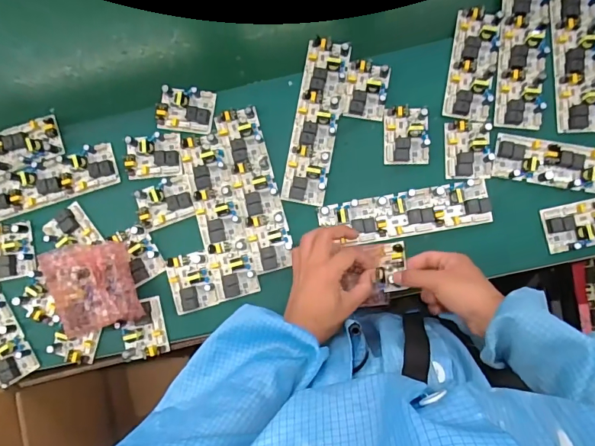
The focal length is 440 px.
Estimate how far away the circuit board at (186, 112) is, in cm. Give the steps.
Opposite edges: (155, 109), (215, 109)
Physical size ≈ 8.7 cm
Size in pixels = 215 - 155 = 60 px
Depth = focal length * physical size / size in pixels = 440 * 8.7 / 60 = 63.8 cm
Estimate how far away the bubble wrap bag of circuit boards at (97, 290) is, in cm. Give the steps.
Opposite edges: (75, 244), (102, 329)
Physical size ≈ 11.8 cm
Size in pixels = sqrt((102 - 75)^2 + (329 - 244)^2) = 89 px
Depth = focal length * physical size / size in pixels = 440 * 11.8 / 89 = 58.3 cm
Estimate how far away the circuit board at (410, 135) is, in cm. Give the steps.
Opposite edges: (406, 106), (406, 165)
Physical size ≈ 8.3 cm
Size in pixels = 165 - 106 = 59 px
Depth = focal length * physical size / size in pixels = 440 * 8.3 / 59 = 61.9 cm
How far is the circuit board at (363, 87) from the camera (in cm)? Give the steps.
Opposite edges: (370, 61), (360, 119)
Physical size ≈ 8.5 cm
Size in pixels = sqrt((370 - 360)^2 + (119 - 61)^2) = 59 px
Depth = focal length * physical size / size in pixels = 440 * 8.5 / 59 = 63.4 cm
